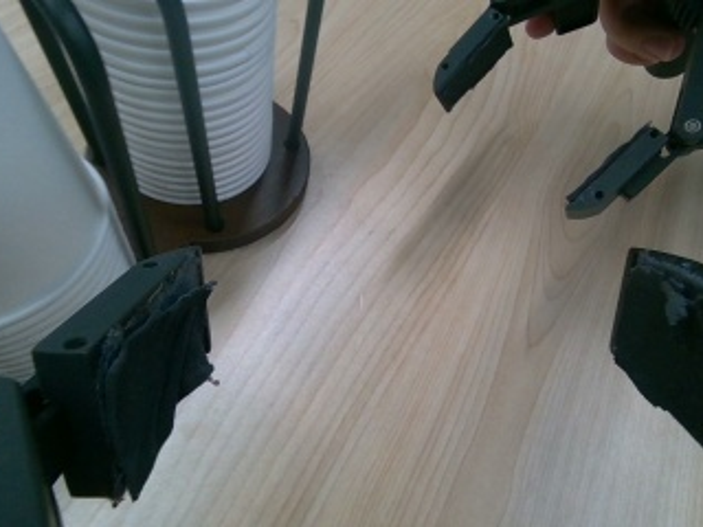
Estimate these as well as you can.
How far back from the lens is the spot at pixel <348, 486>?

Around 180 mm.

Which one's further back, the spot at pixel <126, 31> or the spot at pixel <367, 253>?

The spot at pixel <367, 253>.

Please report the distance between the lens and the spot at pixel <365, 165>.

Around 268 mm.

